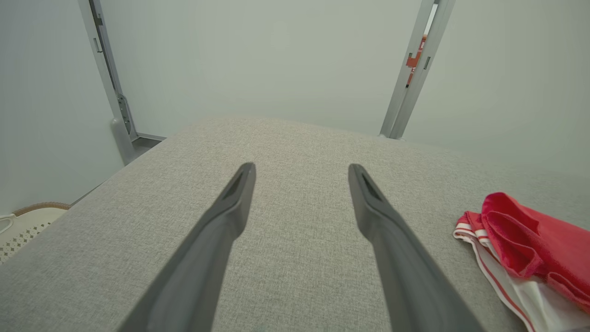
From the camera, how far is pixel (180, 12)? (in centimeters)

66.5 centimeters

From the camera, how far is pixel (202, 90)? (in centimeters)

78.7 centimeters

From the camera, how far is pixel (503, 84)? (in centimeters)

62.3 centimeters

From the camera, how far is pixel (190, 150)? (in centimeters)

35.1 centimeters

